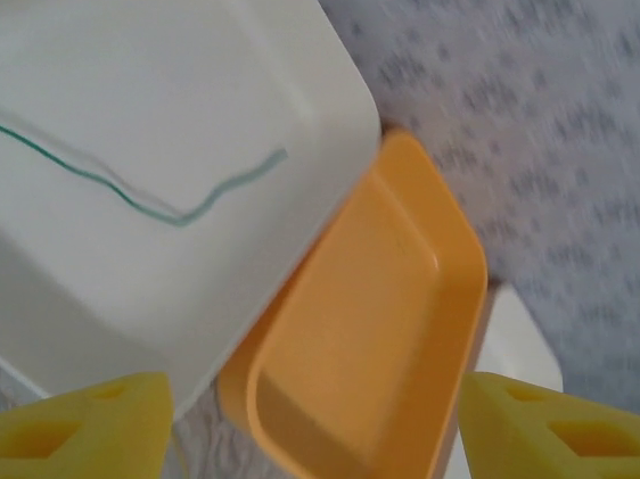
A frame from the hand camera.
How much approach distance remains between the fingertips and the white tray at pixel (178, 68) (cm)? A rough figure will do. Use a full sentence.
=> The remaining forward travel before the fingers are even with the white tray at pixel (178, 68) is 33 centimeters.
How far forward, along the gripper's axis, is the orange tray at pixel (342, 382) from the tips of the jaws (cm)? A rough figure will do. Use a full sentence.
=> The fingertips would draw level with the orange tray at pixel (342, 382) after a forward move of 28 centimeters.
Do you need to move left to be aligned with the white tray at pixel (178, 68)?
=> yes
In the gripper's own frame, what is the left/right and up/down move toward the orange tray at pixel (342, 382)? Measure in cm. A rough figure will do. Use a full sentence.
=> It's 3 centimeters right and 27 centimeters down in the gripper's frame.
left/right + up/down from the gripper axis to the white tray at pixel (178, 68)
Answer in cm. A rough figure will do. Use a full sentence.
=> It's 12 centimeters left and 3 centimeters up in the gripper's frame.
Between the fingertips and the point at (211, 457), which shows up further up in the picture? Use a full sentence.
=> The fingertips are further up in the picture.
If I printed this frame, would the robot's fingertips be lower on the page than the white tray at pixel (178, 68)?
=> Yes.
